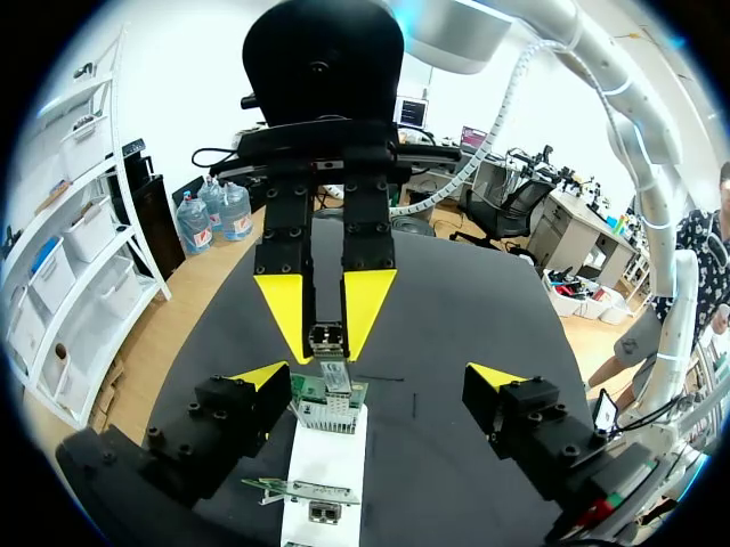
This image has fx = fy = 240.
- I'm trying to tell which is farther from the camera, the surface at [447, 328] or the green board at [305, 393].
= surface at [447, 328]
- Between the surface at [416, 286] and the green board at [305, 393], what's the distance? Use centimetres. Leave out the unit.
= 31.4
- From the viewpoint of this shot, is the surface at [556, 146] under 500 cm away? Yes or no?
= Yes
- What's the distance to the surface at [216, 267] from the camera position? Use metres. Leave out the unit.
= 1.452
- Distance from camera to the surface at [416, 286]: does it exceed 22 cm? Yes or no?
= Yes
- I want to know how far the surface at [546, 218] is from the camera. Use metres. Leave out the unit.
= 1.556
